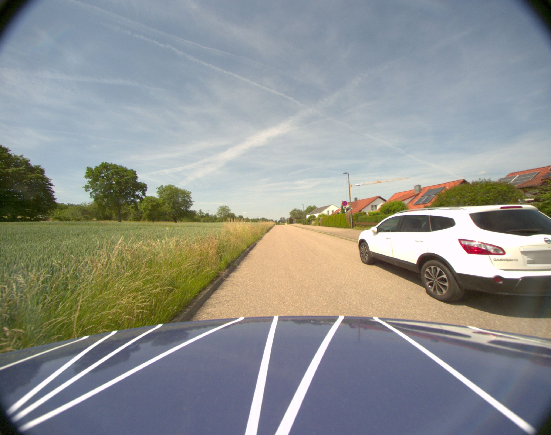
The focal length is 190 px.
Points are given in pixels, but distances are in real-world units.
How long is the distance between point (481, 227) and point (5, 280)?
7.26m

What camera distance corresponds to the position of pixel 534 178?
65.2 ft

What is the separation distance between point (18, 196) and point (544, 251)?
54.6 meters

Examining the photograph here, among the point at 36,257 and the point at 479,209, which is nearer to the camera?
the point at 36,257

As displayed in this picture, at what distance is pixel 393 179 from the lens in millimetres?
75077

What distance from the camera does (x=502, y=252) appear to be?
2.67 meters

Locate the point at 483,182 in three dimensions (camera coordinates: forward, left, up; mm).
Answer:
(9365, -10038, 1774)

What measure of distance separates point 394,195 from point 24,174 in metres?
64.5

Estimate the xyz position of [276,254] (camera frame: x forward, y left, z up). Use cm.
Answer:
(916, -1, -165)

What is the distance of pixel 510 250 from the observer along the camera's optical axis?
104 inches

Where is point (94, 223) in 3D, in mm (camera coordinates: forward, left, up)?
(20199, 19024, -440)

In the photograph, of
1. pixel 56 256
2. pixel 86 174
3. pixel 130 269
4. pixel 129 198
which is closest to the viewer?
pixel 130 269

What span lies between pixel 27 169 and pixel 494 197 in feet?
185

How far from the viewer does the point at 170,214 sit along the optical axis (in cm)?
7239

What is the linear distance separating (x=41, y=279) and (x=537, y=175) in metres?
35.1

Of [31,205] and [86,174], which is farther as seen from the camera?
[86,174]

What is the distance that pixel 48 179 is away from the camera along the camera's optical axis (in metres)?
33.0

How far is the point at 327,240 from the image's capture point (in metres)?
14.3

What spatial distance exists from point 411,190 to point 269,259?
1497 inches

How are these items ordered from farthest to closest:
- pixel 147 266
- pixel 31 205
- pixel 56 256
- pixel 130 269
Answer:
pixel 31 205 → pixel 56 256 → pixel 147 266 → pixel 130 269

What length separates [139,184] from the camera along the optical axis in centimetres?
6627

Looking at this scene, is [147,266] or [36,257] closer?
[147,266]

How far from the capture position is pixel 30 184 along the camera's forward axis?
32028 millimetres
